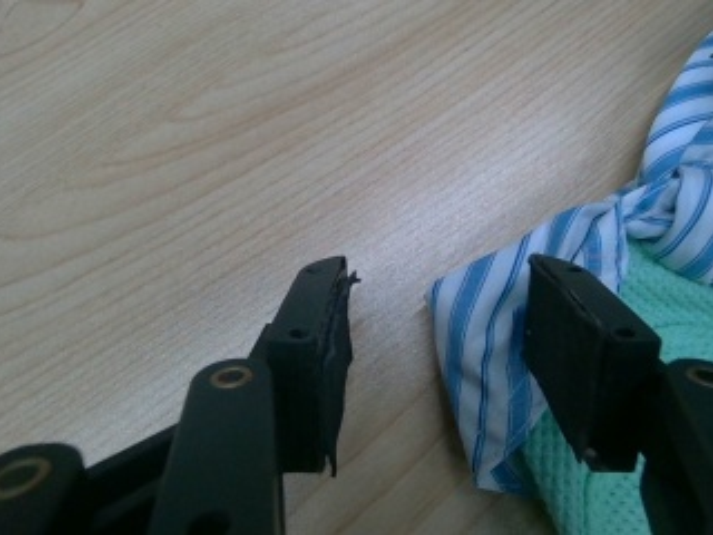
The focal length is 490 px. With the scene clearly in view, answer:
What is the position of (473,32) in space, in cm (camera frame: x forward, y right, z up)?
(14.7, 3.6, 7.3)

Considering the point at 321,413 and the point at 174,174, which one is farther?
the point at 174,174

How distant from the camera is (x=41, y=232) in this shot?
0.132 metres

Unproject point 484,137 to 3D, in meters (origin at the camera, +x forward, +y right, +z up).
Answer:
(0.137, 0.037, 0.038)

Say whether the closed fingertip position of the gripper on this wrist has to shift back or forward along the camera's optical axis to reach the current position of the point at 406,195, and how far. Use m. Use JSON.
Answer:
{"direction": "forward", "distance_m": 0.020}

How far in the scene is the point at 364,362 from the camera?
12.1cm

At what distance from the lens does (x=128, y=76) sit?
0.471ft

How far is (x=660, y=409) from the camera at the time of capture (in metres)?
0.062

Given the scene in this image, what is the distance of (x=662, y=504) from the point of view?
0.060 meters

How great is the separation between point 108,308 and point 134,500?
0.239 ft

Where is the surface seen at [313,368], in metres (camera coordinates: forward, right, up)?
(0.072, -0.006, -0.015)

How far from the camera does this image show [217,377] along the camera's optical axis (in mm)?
70

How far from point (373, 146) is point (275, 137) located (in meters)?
0.028

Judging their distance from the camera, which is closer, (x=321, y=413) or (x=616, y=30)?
(x=321, y=413)

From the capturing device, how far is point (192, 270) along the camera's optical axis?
0.128 metres

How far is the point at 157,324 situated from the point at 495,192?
3.78 inches

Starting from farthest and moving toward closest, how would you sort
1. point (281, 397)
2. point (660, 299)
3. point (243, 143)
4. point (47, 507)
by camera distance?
point (243, 143) → point (660, 299) → point (281, 397) → point (47, 507)

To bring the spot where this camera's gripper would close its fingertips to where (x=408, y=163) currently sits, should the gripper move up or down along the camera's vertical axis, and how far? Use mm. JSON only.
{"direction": "up", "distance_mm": 37}

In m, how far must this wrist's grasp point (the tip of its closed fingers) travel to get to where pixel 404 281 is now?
0.015

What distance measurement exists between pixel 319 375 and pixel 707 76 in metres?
0.140

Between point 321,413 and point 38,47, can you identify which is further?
point 38,47

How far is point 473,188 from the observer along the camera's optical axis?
0.437ft

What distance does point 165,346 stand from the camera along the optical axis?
0.405ft

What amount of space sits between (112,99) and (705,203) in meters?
0.161

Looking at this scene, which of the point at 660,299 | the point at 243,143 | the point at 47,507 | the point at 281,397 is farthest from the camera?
the point at 243,143

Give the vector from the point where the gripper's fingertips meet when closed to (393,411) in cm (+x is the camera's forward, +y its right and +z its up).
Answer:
(0.6, -0.8, -2.8)

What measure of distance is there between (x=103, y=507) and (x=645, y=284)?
0.122m
